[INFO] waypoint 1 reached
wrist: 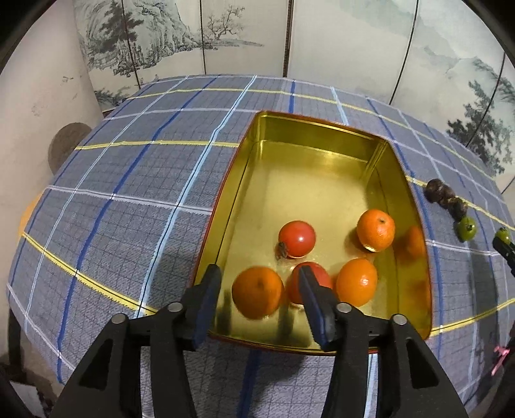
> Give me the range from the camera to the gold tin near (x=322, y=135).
9.0 inches
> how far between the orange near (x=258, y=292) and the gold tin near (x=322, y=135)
8.0 inches
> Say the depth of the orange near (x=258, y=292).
4.9 inches
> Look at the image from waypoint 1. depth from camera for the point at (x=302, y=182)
8.6 inches
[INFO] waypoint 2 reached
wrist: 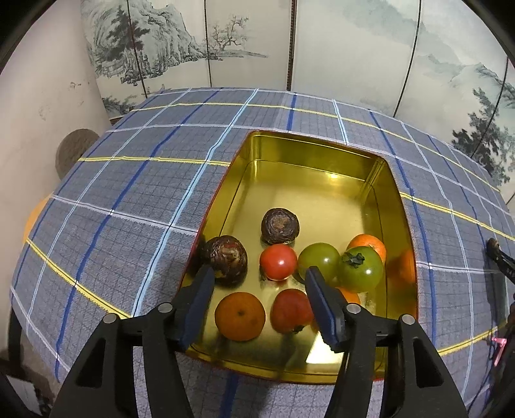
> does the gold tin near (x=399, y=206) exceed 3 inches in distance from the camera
yes
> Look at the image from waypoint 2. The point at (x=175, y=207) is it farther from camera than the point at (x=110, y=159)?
no
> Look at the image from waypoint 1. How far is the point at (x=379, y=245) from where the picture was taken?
6.0 inches
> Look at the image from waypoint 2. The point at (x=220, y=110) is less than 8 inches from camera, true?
no
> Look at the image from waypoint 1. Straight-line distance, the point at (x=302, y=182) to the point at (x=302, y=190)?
0.5 inches
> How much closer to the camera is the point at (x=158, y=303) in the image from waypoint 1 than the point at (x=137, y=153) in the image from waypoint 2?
5.6 inches
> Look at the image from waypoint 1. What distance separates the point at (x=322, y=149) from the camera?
9.7 inches
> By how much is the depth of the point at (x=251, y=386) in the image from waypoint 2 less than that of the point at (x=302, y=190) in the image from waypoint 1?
3.8 inches
